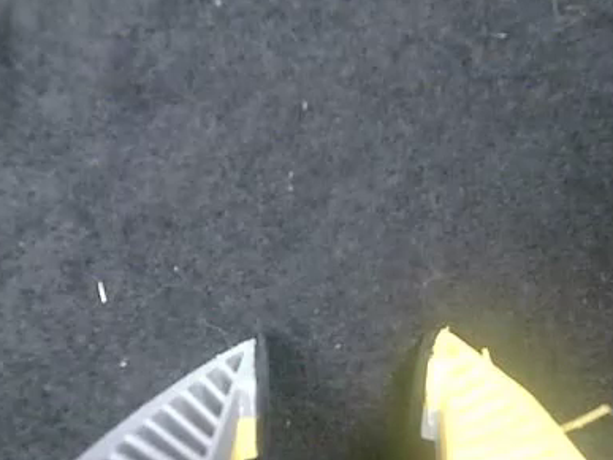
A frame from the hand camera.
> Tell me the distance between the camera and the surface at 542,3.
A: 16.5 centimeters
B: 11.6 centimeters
B
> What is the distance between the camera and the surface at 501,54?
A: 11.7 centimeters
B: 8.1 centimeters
A
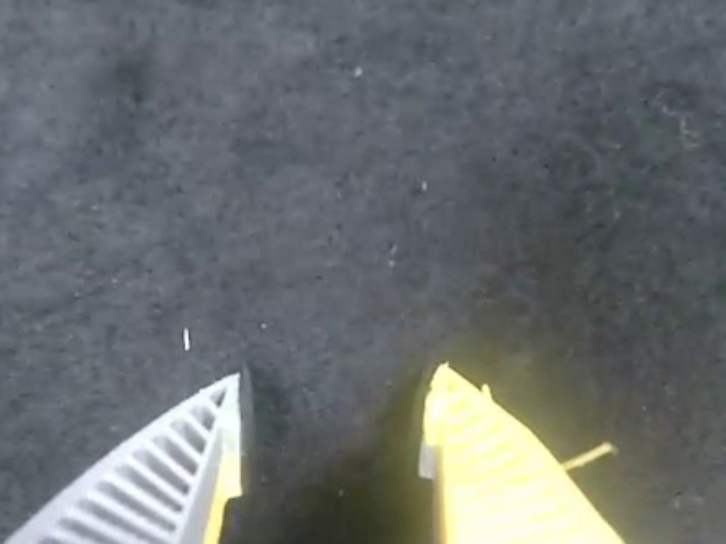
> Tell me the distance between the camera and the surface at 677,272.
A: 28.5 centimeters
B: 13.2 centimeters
B
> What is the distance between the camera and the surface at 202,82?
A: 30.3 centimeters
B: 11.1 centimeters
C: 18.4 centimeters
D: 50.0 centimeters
B
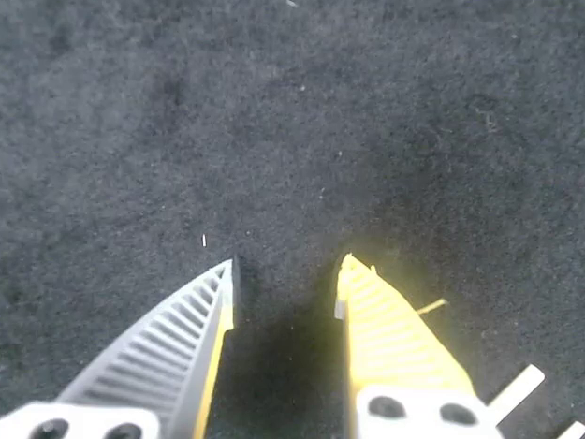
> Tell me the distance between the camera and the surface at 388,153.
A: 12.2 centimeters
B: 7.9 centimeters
A
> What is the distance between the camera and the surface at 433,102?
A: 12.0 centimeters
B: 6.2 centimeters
A
